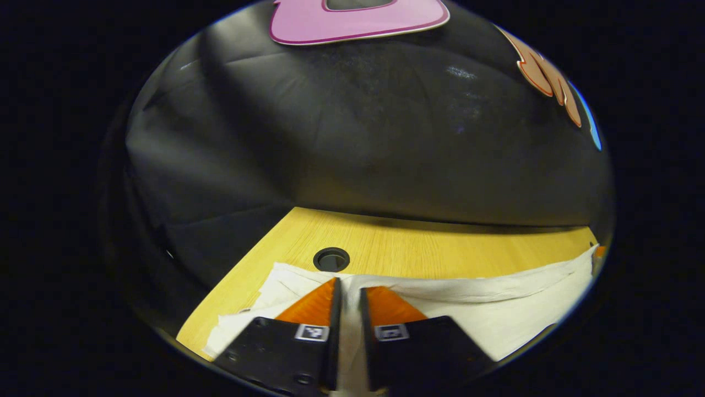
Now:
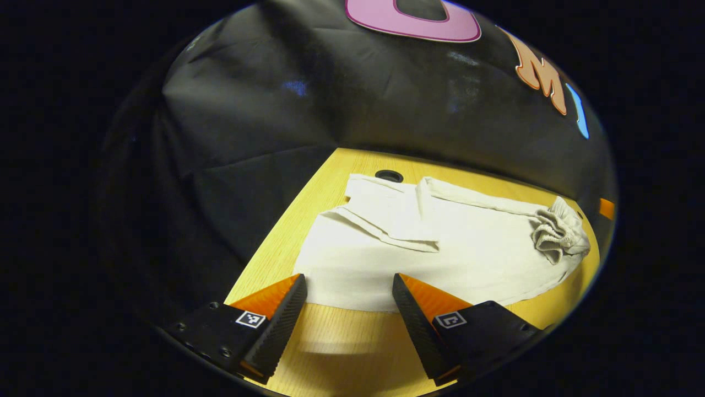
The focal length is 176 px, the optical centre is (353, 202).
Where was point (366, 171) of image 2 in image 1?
[307, 248]
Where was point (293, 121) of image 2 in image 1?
[234, 180]
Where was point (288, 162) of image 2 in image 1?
[236, 225]
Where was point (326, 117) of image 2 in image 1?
[267, 173]
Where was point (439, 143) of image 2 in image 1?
[414, 200]
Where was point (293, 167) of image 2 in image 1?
[242, 230]
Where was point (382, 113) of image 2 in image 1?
[327, 166]
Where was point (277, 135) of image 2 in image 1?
[221, 196]
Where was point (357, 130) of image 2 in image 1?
[303, 188]
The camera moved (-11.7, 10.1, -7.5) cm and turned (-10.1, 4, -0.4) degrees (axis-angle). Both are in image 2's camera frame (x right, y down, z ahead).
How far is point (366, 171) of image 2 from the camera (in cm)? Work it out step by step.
Same point in image 1: (307, 248)
Lens distortion: too large to triangulate
Depth ≈ 34.3 cm
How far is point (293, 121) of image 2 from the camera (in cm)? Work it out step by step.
Same point in image 1: (234, 180)
Lens distortion: too large to triangulate
Depth ≈ 32.6 cm
